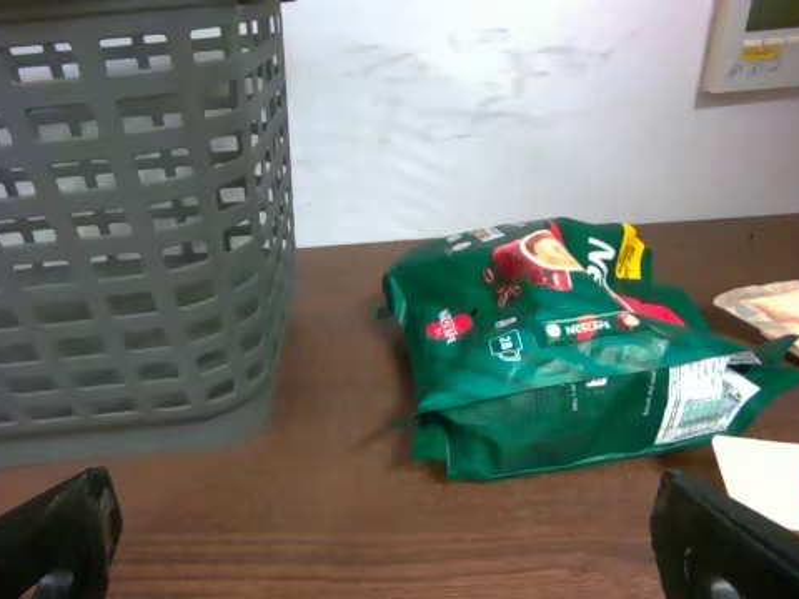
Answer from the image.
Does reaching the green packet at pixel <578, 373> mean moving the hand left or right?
right
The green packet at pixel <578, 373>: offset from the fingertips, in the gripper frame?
9.7 cm right, 7.9 cm down and 16.4 cm forward
